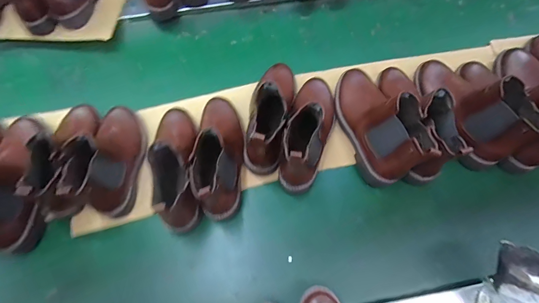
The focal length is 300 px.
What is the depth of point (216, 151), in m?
0.534
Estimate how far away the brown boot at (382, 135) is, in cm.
60.5
